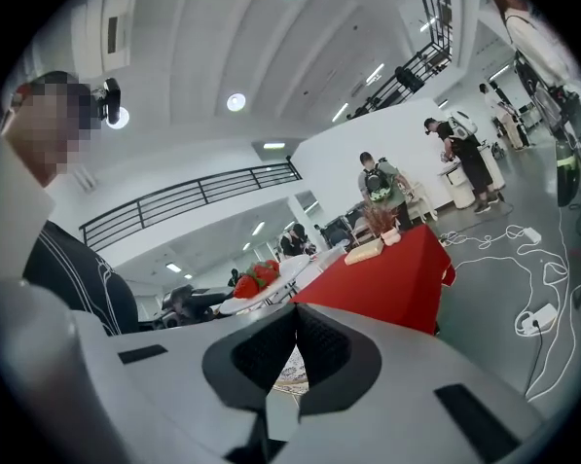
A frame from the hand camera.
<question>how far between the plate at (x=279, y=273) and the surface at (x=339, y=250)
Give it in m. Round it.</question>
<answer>2.01 m</answer>
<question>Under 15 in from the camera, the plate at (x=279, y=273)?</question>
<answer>yes</answer>
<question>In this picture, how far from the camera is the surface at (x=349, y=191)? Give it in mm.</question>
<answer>3503 mm</answer>
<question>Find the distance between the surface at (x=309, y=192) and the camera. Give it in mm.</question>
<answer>4586 mm</answer>
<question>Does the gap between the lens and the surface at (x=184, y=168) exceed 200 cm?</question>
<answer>yes</answer>
